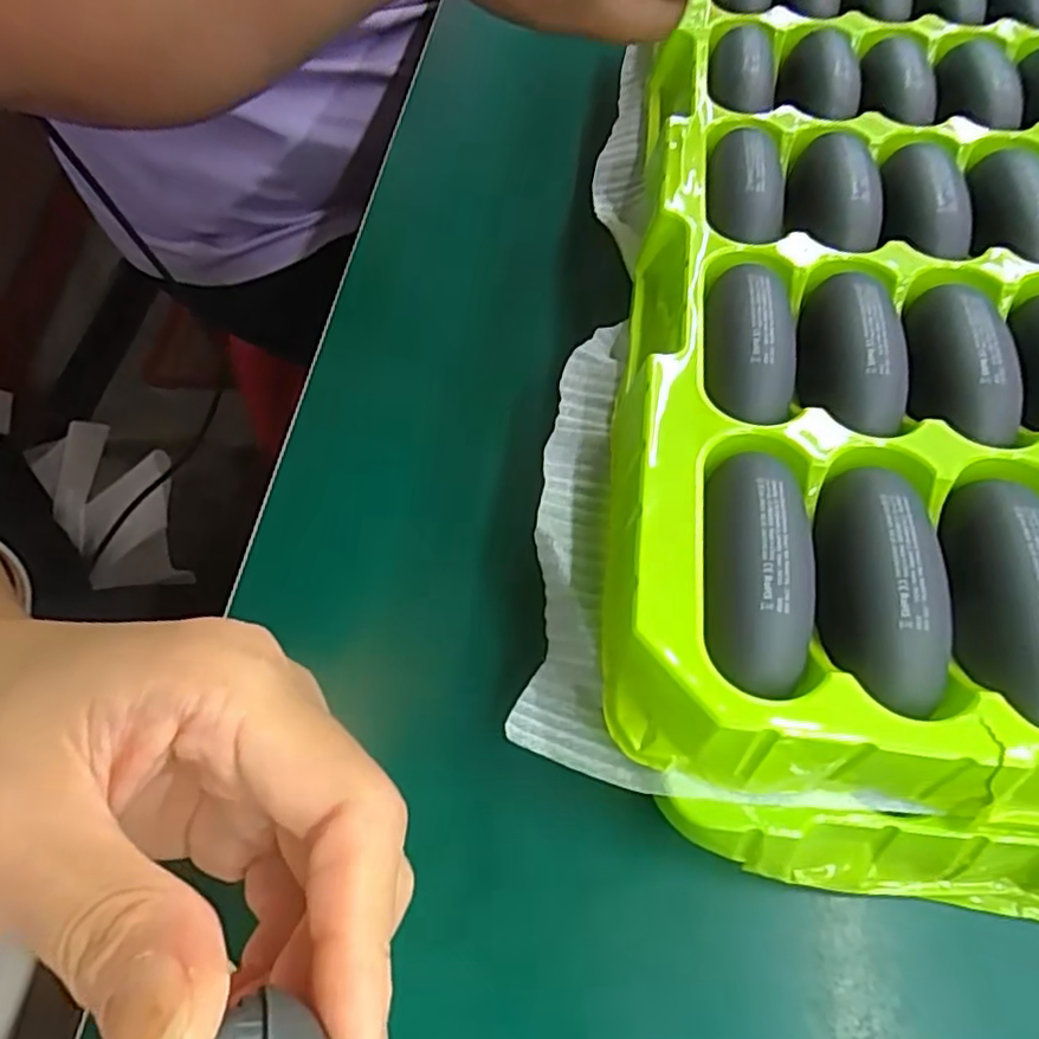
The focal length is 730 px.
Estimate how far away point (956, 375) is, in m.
0.196
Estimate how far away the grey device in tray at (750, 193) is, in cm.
24.6
